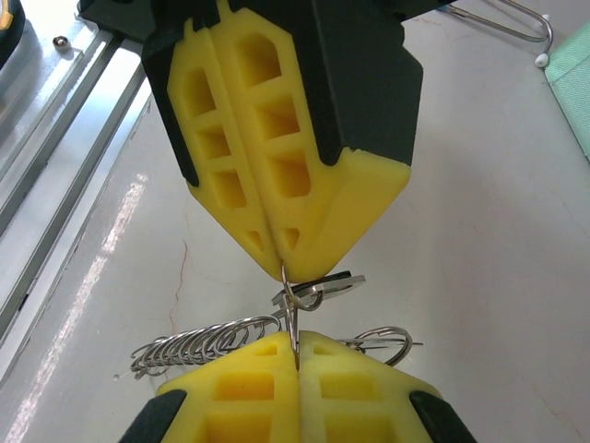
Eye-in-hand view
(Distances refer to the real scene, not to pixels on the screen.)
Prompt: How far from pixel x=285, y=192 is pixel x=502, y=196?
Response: Around 30.3 cm.

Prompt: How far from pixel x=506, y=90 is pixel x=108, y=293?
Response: Around 41.0 cm.

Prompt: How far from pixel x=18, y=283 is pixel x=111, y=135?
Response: Around 11.4 cm.

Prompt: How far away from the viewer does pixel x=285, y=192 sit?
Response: Around 8.3 cm.

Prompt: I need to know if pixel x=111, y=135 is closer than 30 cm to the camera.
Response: Yes.

